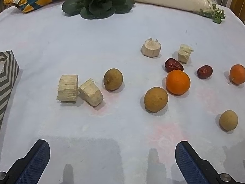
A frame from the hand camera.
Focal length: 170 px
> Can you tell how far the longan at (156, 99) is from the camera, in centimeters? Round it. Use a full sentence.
In camera coordinates, the longan at (156, 99) has a depth of 17 cm.
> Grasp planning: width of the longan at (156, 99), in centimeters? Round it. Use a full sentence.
The longan at (156, 99) is roughly 3 cm across.
